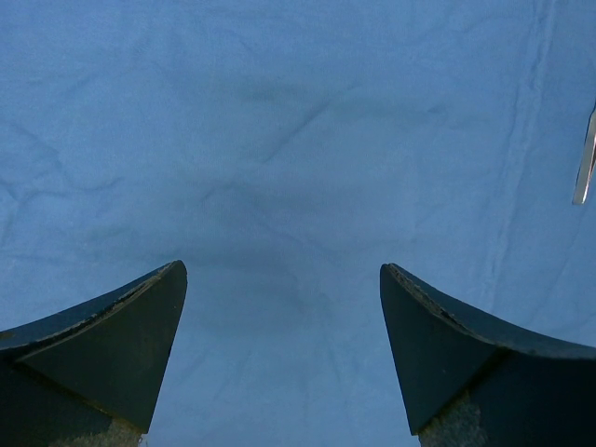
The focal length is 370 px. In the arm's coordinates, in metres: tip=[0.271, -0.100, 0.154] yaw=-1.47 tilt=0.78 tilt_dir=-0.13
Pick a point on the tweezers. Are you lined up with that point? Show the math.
Tweezers: pixel (587, 168)
Where the gripper would land, going straight down: (252, 226)
Error right in the image ≈ 0.309 m
Error up in the image ≈ 0.050 m
Image right, in the arm's axes = (cos(yaw), sin(yaw)) = (cos(-1.47), sin(-1.47)) = (0.101, -0.995)
Image up, in the arm's axes = (-sin(yaw), cos(yaw)) = (0.995, 0.101)
Move = error right × image right + error up × image up = 0.309 × (0.101, -0.995) + 0.050 × (0.995, 0.101) = (0.081, -0.302) m
Target = tip + move = (0.271, -0.100) + (0.081, -0.302) = (0.352, -0.402) m
Distance to move = √(0.081² + (-0.302)²) = 0.313 m
Lined up (within 0.02 m)? 0.313 ≥ 0.02, so no
